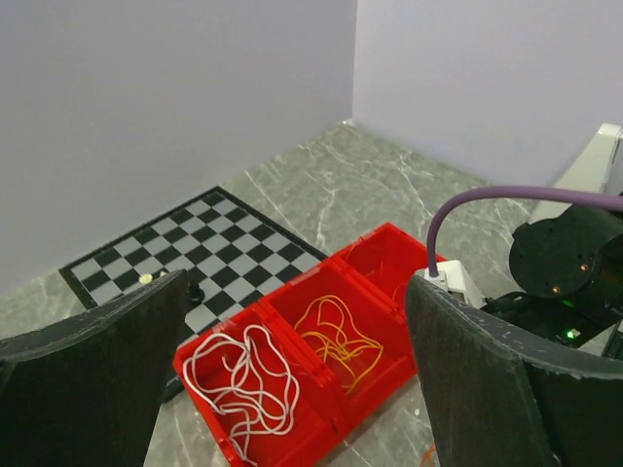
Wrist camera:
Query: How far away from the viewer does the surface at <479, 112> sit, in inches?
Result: 30.5
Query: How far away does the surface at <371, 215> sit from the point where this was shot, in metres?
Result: 0.722
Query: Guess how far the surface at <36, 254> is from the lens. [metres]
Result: 0.610
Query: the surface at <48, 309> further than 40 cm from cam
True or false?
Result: True.
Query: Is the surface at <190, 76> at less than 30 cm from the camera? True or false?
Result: False.
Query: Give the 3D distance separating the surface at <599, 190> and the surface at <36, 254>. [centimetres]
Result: 88.3
